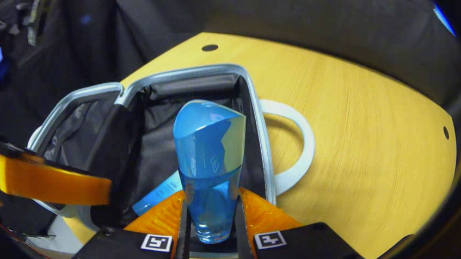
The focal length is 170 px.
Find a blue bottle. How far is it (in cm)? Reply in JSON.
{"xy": [209, 169], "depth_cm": 8.2}
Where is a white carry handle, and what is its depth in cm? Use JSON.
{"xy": [309, 143], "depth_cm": 19.3}
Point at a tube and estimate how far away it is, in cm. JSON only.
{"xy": [159, 193], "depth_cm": 18.7}
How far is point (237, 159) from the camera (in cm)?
8.8
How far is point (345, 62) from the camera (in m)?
0.401
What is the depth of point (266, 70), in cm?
41.7
